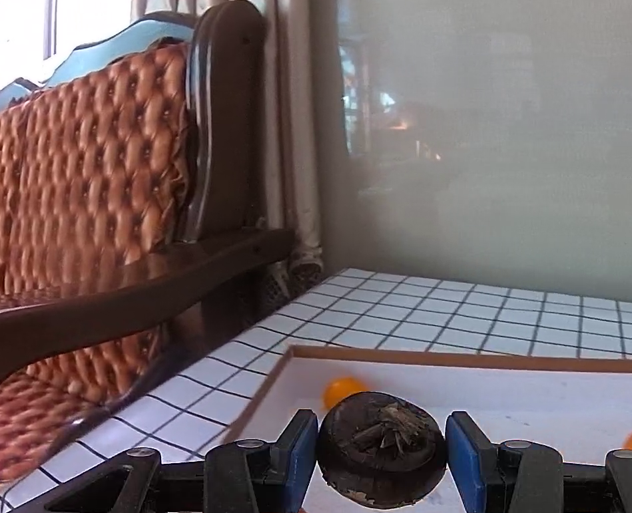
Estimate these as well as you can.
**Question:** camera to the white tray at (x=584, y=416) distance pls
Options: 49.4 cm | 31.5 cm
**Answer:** 31.5 cm

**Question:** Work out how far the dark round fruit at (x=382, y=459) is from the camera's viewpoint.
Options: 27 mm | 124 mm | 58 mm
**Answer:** 124 mm

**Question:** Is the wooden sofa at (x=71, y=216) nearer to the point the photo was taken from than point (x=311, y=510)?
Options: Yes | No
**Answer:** No

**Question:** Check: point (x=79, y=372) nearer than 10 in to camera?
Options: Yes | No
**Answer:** No

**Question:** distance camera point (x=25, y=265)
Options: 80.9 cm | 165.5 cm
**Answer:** 80.9 cm

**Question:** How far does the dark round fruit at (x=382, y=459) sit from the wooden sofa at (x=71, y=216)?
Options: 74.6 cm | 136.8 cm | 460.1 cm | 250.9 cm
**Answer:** 74.6 cm

